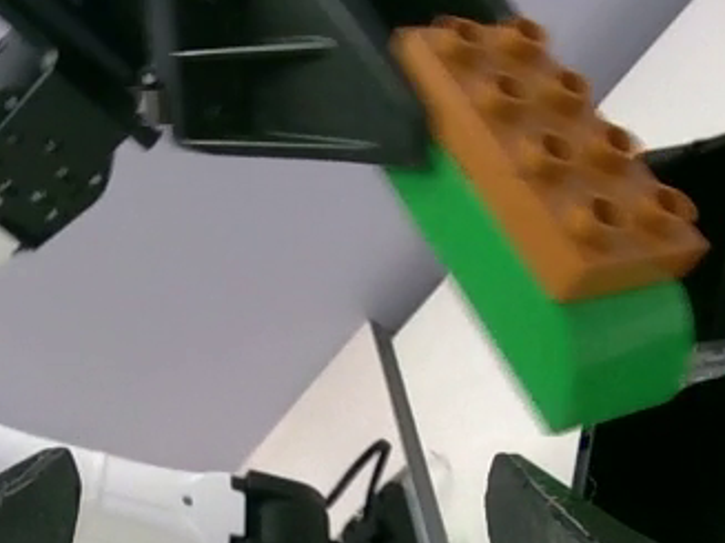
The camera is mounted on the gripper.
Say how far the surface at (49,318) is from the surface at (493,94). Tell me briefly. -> About 688 mm, straight-line.
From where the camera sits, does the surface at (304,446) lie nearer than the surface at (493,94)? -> No
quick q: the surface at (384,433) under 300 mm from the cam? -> No
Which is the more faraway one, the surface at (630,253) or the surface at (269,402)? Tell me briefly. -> The surface at (269,402), by depth.
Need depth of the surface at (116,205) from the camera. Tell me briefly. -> 728 mm from the camera.
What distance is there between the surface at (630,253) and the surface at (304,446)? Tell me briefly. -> Around 693 mm, point to point.
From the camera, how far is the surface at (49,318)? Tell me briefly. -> About 779 mm from the camera.
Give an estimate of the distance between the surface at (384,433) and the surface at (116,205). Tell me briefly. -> Estimated: 294 mm.
